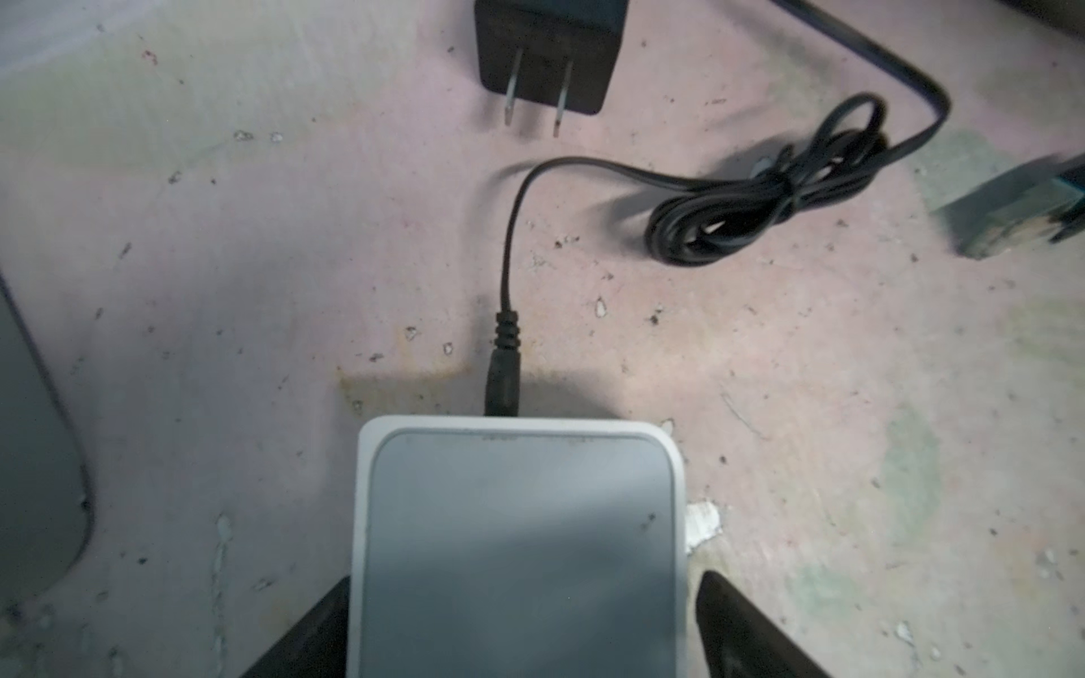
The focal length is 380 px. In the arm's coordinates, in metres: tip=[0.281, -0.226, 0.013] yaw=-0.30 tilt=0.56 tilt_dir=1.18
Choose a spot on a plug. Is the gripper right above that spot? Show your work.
Plug: pixel (548, 43)
Where the gripper would land: (524, 591)
Gap right in the picture ≈ 0.005 m
Gap up in the picture ≈ 0.124 m
Picture right, in the arm's axes = (cos(yaw), sin(yaw)) = (cos(-0.30), sin(-0.30)) = (0.955, -0.296)
Picture up, in the arm's axes = (-sin(yaw), cos(yaw)) = (0.296, 0.955)
Move = gap right × picture right + gap up × picture up = 0.005 × (0.955, -0.296) + 0.124 × (0.296, 0.955) = (0.041, 0.117) m
Goal = tip + move = (0.281, -0.226) + (0.041, 0.117) = (0.322, -0.109) m
Length of the move = √(0.041² + 0.117²) = 0.124 m
Lined up (within 0.02 m)? 0.124 ≥ 0.02, so no
